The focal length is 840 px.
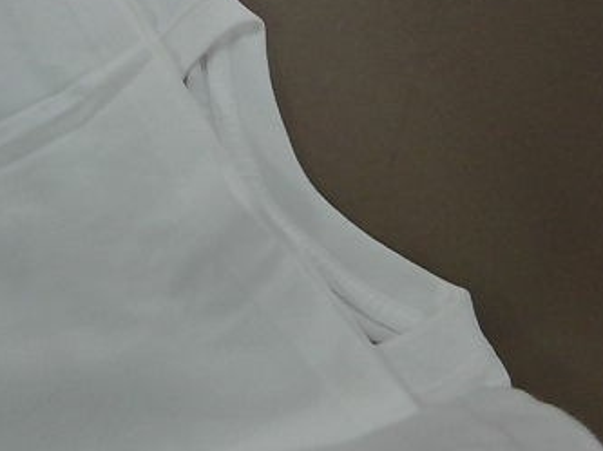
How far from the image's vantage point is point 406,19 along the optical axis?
35.9cm

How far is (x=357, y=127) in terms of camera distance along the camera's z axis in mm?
354

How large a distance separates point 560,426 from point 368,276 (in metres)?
0.15

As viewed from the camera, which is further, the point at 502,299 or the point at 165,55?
the point at 165,55

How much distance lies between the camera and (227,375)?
13.51 inches

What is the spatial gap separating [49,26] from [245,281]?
5.83 inches

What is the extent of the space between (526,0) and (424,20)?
44mm

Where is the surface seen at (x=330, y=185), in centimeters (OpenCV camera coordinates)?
(1.2, -1.7, 35.2)

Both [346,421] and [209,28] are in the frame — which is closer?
[346,421]

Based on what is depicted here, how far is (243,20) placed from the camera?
36.5 cm

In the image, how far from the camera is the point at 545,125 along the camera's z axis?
1.137 feet

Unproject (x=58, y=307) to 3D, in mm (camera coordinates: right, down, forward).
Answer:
(-102, 34, 354)

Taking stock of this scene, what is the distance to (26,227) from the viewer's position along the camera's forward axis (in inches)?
14.18

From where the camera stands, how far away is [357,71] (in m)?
0.36

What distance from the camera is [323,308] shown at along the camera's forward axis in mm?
343

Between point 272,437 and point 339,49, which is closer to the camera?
point 272,437

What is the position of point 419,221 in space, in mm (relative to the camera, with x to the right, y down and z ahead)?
(48, -2, 346)

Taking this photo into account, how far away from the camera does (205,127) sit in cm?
36.0

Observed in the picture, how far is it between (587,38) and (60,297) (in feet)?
0.81

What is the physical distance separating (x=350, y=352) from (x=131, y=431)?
0.09 m

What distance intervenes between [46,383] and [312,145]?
147mm
